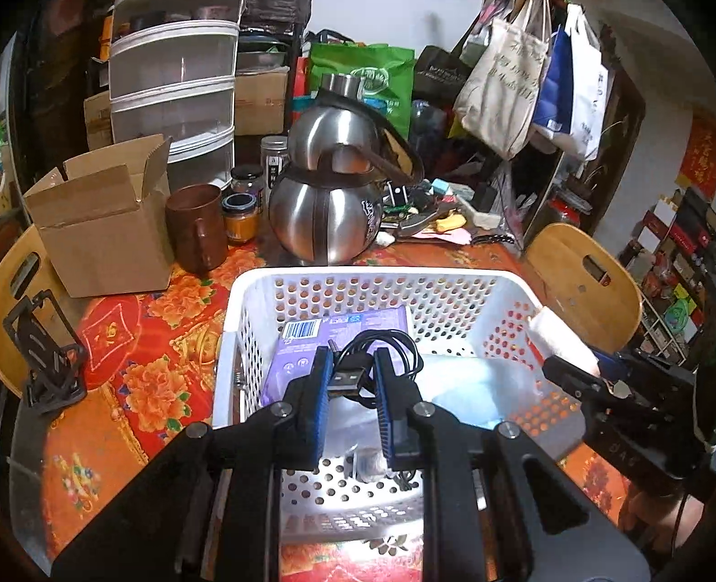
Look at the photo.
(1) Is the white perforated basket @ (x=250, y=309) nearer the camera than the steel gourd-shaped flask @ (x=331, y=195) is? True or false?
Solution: True
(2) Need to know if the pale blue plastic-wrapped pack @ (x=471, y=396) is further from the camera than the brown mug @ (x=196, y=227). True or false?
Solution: False
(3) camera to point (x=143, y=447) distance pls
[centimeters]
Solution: Approximately 19.1 cm
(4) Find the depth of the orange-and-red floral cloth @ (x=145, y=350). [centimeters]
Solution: Approximately 27.0 cm
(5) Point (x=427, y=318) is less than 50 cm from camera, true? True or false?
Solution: True
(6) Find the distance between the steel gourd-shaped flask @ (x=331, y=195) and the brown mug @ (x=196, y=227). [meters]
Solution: Approximately 0.185 m
